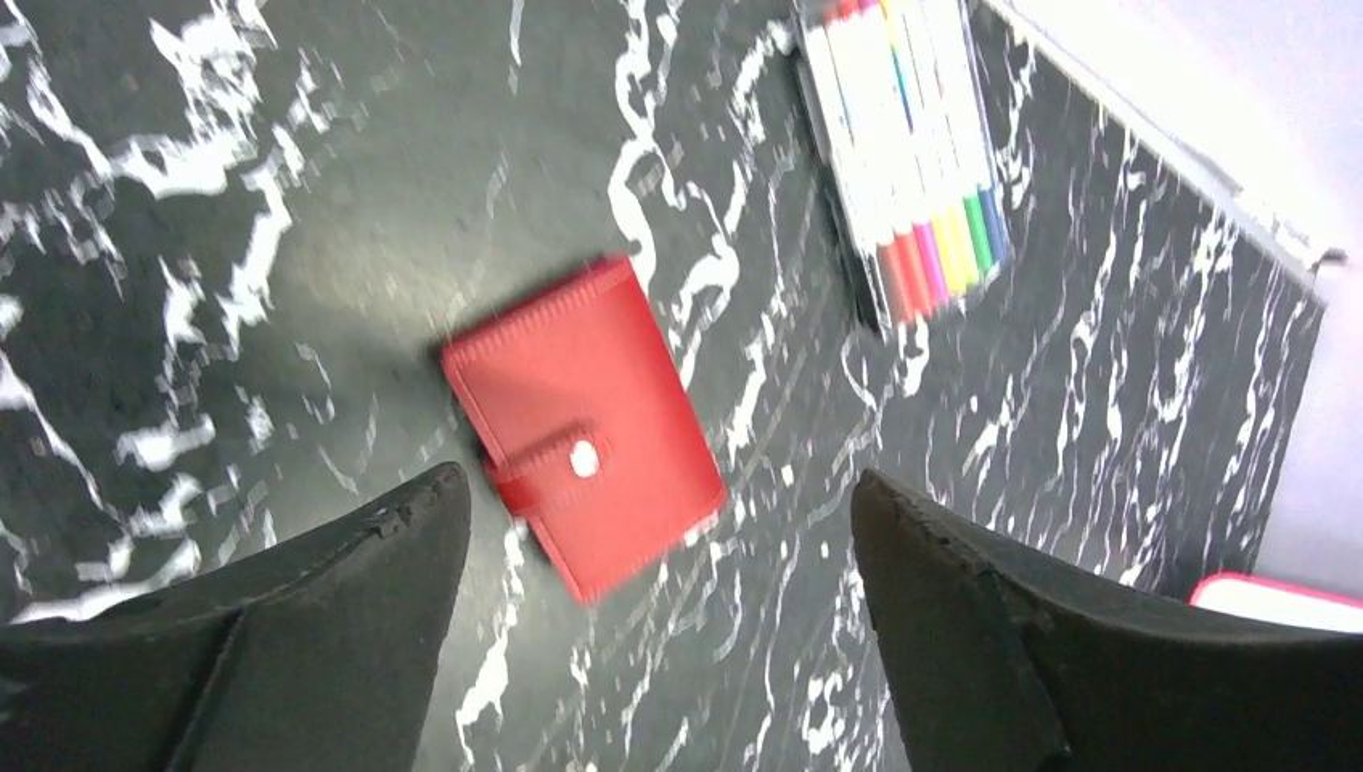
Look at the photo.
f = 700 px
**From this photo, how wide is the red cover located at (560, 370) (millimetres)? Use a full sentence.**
Edge to edge, the red cover located at (560, 370) spans 77 millimetres.

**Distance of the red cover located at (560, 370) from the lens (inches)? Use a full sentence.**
The red cover located at (560, 370) has a depth from the camera of 9.2 inches.

